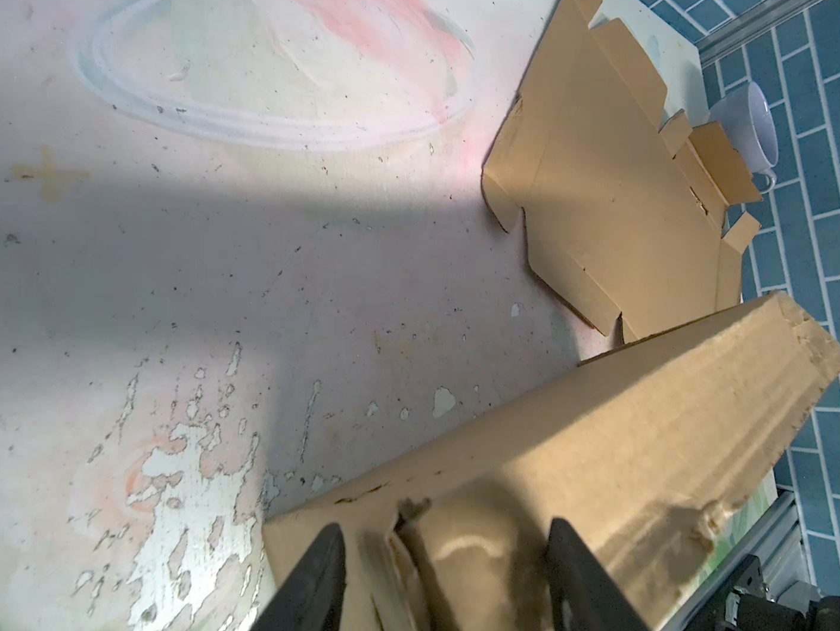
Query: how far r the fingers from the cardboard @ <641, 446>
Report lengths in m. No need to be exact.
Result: 0.07
